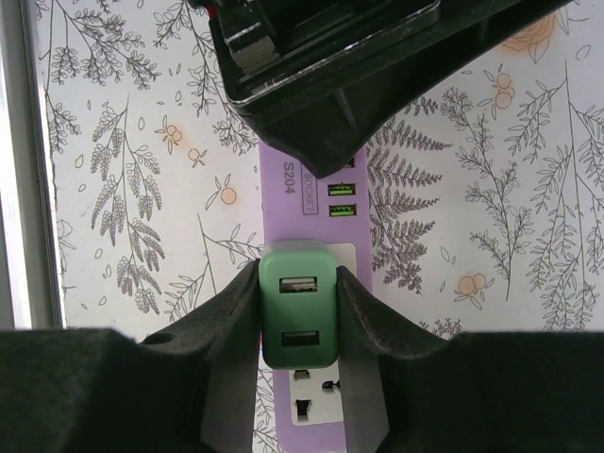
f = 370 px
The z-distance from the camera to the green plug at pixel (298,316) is 0.12 metres.
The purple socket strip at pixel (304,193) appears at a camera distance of 0.16 metres.
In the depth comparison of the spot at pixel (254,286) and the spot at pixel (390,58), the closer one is the spot at pixel (390,58).
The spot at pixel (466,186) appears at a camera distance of 0.21 metres.
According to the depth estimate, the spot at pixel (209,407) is 0.06 metres from the camera.
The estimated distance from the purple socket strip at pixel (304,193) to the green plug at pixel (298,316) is 0.06 metres.
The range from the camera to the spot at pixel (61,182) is 0.19 metres.
